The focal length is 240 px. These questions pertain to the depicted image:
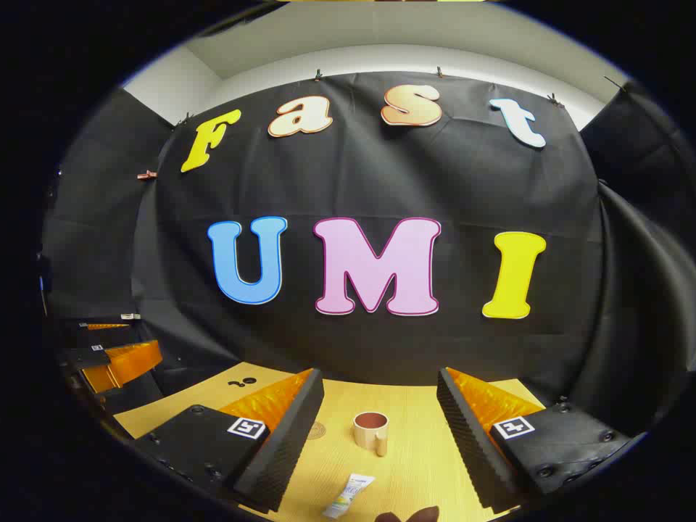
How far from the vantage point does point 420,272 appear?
23.54 inches

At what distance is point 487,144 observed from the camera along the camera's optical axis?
0.515 meters

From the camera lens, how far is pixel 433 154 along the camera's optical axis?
55.4 cm

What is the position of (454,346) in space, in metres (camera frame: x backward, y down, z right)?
(-0.605, 0.297, 0.315)

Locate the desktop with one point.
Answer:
(415, 463)

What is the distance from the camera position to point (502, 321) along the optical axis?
1.823 feet

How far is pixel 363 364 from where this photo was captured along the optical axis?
2.257 feet

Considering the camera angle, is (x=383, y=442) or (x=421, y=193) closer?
(x=383, y=442)

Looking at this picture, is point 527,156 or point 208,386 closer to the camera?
point 527,156

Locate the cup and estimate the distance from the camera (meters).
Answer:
[371, 430], 0.343 meters

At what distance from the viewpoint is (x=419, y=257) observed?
1.947 feet

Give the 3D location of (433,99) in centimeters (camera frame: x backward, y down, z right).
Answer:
(-53.6, -59.4, 24.6)

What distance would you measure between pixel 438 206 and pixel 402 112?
36.6cm

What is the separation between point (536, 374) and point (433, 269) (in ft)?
2.045

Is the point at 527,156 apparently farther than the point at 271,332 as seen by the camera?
No

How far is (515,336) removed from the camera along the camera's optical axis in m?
0.548

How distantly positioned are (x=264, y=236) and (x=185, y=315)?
1.878 ft

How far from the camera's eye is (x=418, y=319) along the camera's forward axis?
2.023 ft

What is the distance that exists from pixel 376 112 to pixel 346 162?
0.227m
